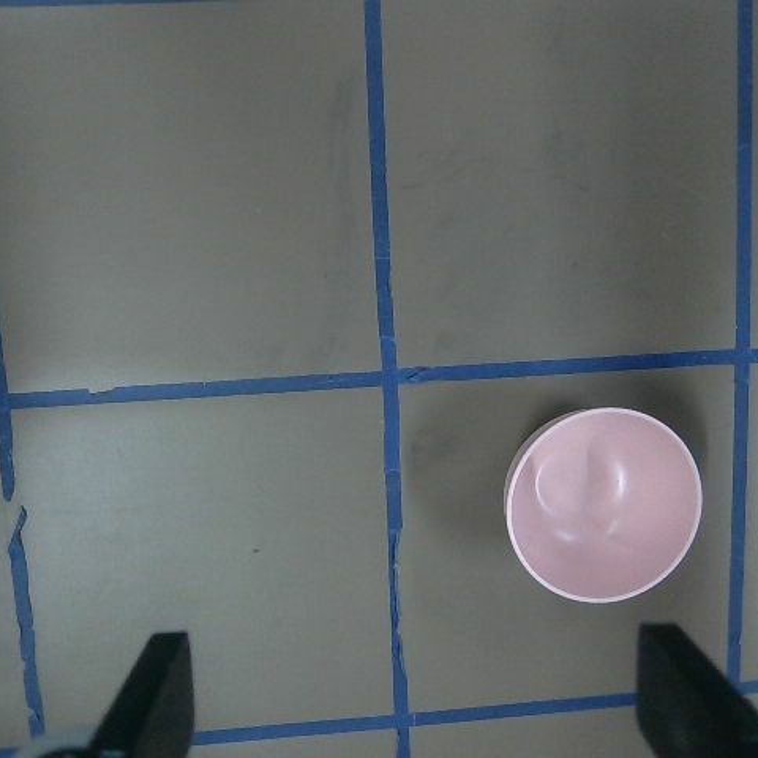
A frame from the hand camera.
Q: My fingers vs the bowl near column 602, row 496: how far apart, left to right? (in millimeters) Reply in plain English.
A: The side offset from the fingertips to the bowl near column 602, row 496 works out to 147 millimeters right.
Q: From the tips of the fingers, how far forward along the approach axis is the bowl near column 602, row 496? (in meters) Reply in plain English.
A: The bowl near column 602, row 496 lies ahead of the gripper tips, along the gripper axis, by 0.318 meters.
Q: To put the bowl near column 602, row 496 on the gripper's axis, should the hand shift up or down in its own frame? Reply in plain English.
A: For pointing at the bowl near column 602, row 496, the required vertical shift in the gripper frame is down.
